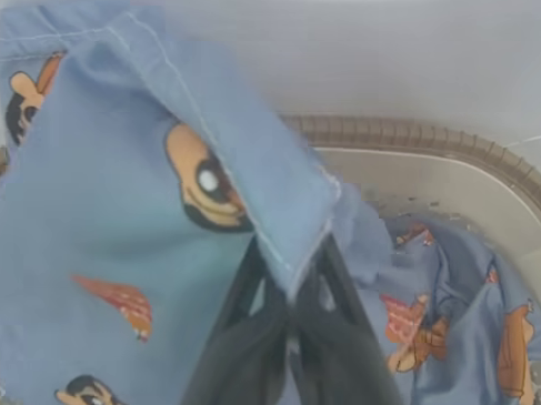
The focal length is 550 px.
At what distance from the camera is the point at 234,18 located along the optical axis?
174mm

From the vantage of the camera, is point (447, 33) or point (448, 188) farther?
point (448, 188)

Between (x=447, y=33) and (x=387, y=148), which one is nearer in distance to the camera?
(x=447, y=33)

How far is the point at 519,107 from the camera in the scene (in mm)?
241

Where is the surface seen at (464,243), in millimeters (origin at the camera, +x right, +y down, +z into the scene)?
(94, 20, 266)

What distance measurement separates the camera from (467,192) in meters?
0.264

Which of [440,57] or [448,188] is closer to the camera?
[440,57]

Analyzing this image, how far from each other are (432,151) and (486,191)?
33 millimetres

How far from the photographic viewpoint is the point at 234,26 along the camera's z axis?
0.179 m

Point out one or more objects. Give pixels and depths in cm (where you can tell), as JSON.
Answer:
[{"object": "clothes", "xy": [457, 323], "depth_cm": 24.7}, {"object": "light blue garment", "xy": [130, 222]}]

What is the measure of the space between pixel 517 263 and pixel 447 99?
0.087m

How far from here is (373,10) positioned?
0.172 metres

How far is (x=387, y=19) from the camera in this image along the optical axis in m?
0.177

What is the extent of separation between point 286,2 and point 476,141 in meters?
0.122

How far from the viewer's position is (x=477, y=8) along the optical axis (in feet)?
0.561

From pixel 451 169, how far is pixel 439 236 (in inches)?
1.47

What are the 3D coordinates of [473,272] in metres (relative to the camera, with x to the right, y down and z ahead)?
(0.095, 0.033, 0.257)

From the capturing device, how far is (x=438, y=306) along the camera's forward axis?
0.846 ft
